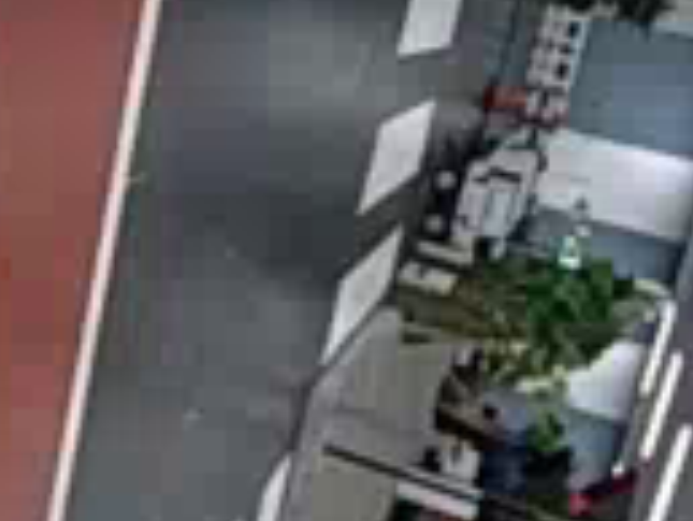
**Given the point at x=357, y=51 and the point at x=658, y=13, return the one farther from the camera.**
point at x=658, y=13

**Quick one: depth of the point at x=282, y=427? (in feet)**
20.4

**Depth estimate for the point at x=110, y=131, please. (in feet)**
9.6

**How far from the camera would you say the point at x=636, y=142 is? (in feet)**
49.0

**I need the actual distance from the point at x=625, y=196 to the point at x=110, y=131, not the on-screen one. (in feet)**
42.0

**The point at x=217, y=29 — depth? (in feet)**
11.6

